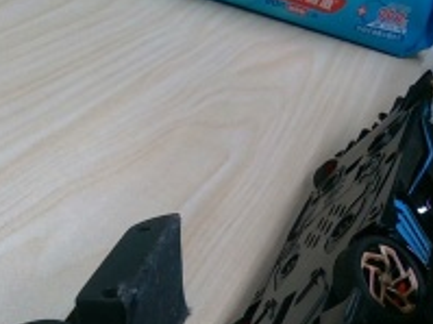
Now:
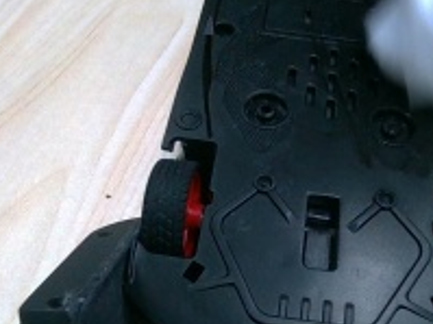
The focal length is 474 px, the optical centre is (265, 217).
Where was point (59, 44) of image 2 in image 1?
[128, 140]
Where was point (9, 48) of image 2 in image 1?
[85, 129]
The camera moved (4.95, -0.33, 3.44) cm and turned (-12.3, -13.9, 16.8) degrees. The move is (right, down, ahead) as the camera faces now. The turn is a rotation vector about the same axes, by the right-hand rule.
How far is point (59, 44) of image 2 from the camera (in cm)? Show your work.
Match in image 1: (128, 140)
Lens distortion: small
With the camera's turn undone = (128, 140) rotated by (12.3, 13.9, -16.8) degrees = (210, 65)
Parallax in x = 210 - 59 = 151 px
Pixels from centre = 210 - 265 = -55 px
Depth = (focal length · move right - pixels from centre · move ahead) / parallax = (474 · 4.95 - (-55) · 3.44) / 151 = (2346.3 - (-189.2)) / 151 = 2535.5 / 151 = 16.8 cm
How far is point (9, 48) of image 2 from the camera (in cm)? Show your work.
Match in image 1: (85, 129)
Lens distortion: small
With the camera's turn undone = (85, 129) rotated by (12.3, 13.9, -16.8) degrees = (169, 69)
Parallax in x = 169 - 9 = 160 px
Pixels from centre = 169 - 265 = -96 px
Depth = (focal length · move right - pixels from centre · move ahead) / parallax = (474 · 4.95 - (-96) · 3.44) / 160 = (2346.3 - (-330.24)) / 160 = 2676.54 / 160 = 16.7 cm
